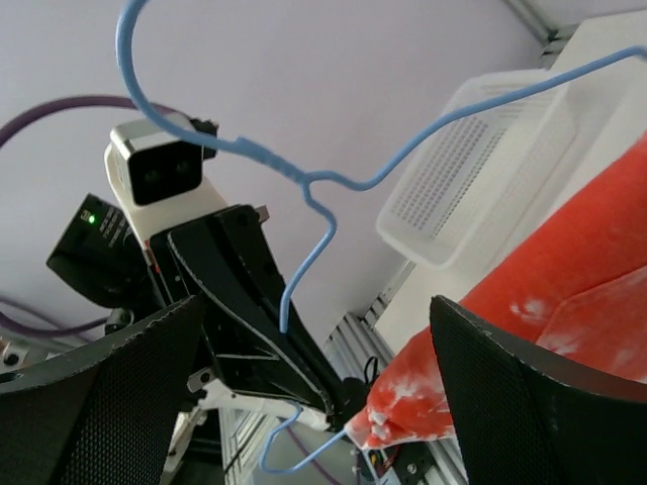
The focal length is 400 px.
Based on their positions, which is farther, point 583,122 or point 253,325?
point 583,122

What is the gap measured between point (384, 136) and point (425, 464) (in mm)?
589

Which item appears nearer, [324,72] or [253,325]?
[253,325]

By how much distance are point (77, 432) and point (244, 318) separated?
0.428ft

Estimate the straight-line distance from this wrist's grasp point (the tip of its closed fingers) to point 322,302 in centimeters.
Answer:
77.3

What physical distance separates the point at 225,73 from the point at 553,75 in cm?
52.4

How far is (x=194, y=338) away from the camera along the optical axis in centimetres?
13.8

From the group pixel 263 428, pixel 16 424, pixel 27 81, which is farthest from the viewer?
pixel 263 428

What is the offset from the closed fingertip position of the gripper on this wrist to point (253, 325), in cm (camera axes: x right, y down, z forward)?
(-3.2, 2.0, 5.2)

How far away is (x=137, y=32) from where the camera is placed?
62.0cm

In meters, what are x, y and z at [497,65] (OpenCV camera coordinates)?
(0.360, -0.373, 0.809)

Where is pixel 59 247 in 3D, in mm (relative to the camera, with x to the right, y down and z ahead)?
(-178, 1, 263)

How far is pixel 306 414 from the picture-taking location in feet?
1.980

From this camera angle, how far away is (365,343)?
2.742ft

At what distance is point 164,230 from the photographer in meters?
0.218

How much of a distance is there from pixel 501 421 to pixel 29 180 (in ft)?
2.602

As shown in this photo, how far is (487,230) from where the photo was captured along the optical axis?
2.011ft

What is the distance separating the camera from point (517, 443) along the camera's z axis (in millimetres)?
83

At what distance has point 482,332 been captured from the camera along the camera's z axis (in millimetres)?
106

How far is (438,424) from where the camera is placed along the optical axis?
251 mm

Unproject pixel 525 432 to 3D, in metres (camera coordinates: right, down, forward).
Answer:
(0.041, 0.038, 0.080)

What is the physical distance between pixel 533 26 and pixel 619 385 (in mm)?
926

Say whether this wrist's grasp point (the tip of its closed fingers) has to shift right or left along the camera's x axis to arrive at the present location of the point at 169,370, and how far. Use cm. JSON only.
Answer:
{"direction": "left", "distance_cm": 4.1}

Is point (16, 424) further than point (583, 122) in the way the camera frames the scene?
No

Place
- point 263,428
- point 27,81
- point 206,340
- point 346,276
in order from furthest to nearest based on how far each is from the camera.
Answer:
point 263,428, point 346,276, point 27,81, point 206,340

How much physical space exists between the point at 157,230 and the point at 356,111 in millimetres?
620

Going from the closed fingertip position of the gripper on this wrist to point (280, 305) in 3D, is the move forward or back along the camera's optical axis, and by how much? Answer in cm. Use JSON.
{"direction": "forward", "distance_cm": 5.8}
